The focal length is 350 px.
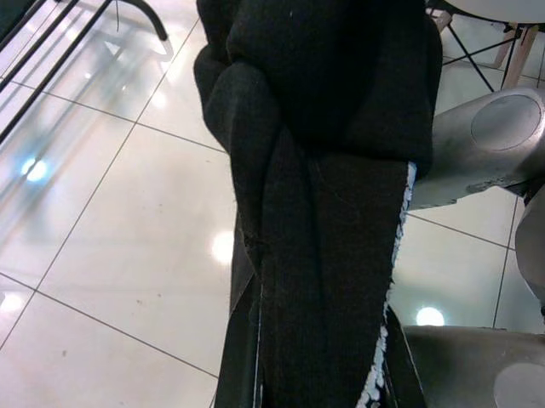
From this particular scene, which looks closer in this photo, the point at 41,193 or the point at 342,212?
the point at 342,212

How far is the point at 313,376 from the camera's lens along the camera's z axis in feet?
0.207

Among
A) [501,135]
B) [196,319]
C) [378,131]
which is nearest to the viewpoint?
[378,131]

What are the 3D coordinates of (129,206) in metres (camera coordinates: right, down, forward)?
(-0.366, 0.020, 0.921)

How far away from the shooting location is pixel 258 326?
2.72 inches

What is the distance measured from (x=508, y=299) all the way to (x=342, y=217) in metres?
0.930

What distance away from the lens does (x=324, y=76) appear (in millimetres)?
83

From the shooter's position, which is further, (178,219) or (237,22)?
(178,219)

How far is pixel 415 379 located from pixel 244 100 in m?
0.066

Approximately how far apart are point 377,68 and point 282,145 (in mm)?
37

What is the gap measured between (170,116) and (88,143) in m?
0.246

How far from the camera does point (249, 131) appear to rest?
0.074m

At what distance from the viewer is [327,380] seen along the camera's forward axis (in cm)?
6.3

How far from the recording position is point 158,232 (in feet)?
2.933

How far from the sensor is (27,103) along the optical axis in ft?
3.429

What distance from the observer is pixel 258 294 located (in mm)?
72

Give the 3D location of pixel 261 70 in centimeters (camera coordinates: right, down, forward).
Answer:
(-0.1, -3.0, 7.9)

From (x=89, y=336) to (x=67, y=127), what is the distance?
59.8 centimetres

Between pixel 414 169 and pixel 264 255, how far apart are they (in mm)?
46

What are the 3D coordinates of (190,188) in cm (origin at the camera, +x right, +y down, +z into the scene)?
(-20.4, -2.8, 92.8)

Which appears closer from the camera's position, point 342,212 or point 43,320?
point 342,212

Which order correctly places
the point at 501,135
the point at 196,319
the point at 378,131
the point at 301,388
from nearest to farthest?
the point at 301,388
the point at 378,131
the point at 501,135
the point at 196,319

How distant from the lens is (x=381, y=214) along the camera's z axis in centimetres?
7.8
